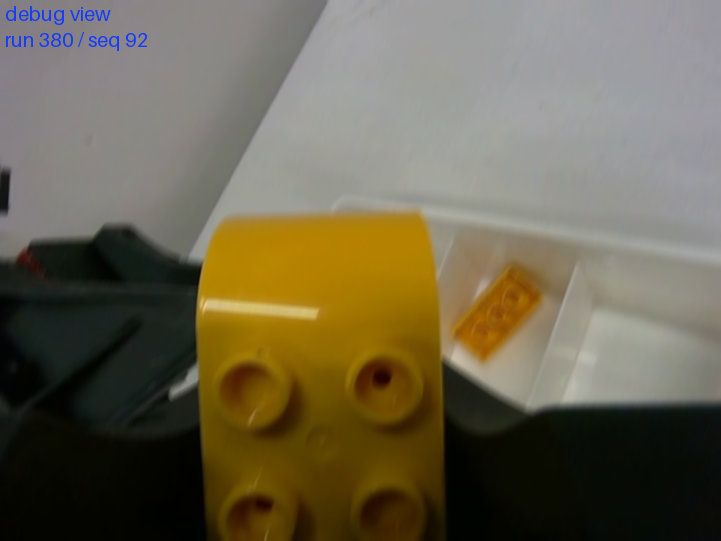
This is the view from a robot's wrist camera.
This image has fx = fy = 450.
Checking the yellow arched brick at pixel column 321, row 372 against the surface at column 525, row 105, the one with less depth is the yellow arched brick at pixel column 321, row 372.
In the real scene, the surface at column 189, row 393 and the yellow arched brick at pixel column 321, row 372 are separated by 3.2 cm, point to point.
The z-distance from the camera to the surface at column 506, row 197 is 37.7 cm.
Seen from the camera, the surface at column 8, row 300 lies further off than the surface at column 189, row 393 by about 7.2 cm.
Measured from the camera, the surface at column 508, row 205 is 37.3 cm away.
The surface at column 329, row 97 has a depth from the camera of 58.4 cm.
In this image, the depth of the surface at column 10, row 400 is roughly 15.3 cm.
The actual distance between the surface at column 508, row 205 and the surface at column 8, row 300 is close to 33.6 cm.
